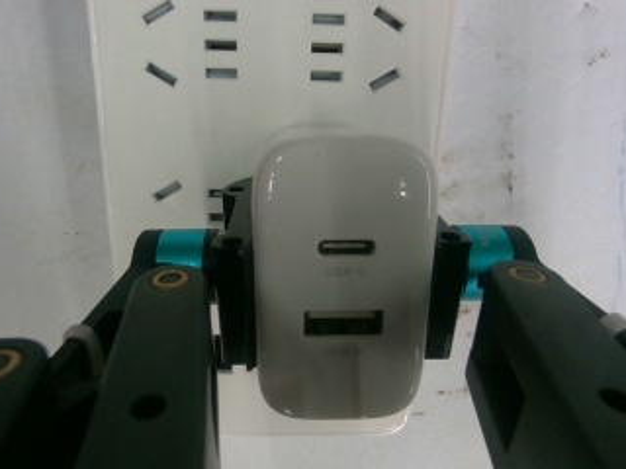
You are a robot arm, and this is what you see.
Ignore everything else; how wide is the white charger, in cm?
3.1
Longest side of the white charger — how long, in cm?
5.4
